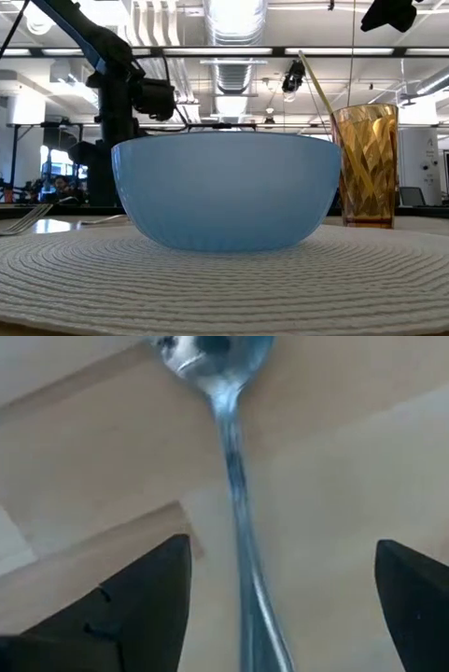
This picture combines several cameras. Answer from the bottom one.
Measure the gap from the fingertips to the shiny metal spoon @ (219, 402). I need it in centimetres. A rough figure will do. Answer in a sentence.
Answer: Measured at the fingertips, my distance to the shiny metal spoon @ (219, 402) is 6cm.
